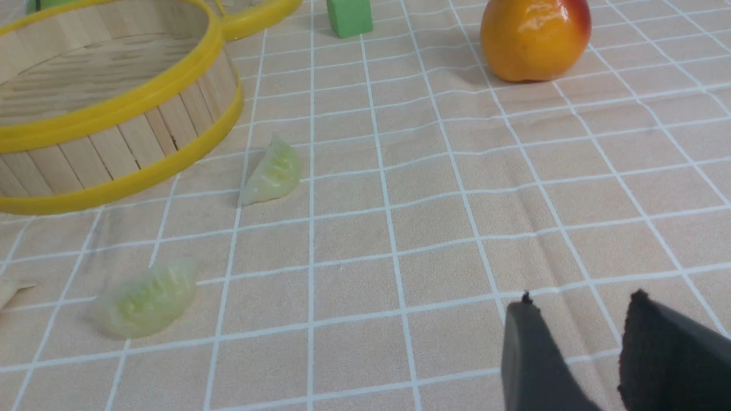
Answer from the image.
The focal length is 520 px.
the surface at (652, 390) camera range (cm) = 9.5
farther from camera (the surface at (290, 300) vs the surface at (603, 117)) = surface at (603, 117)
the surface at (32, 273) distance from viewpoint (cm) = 32.0
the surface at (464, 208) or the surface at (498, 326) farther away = surface at (464, 208)
